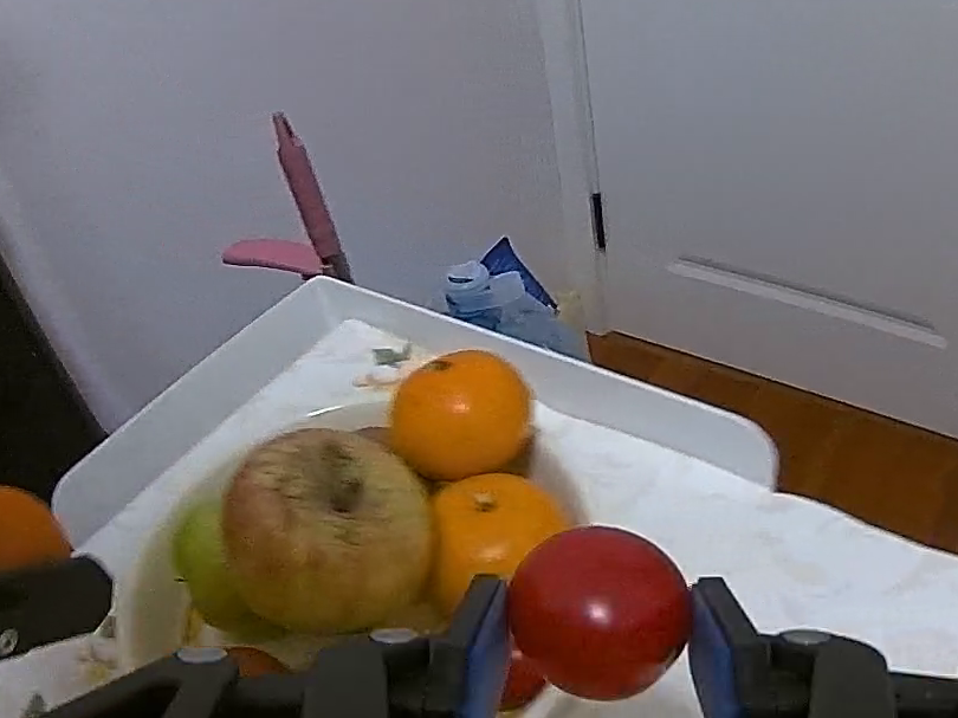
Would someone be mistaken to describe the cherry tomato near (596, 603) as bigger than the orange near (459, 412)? Yes
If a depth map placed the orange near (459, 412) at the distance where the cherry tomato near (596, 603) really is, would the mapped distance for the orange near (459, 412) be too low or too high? Too low
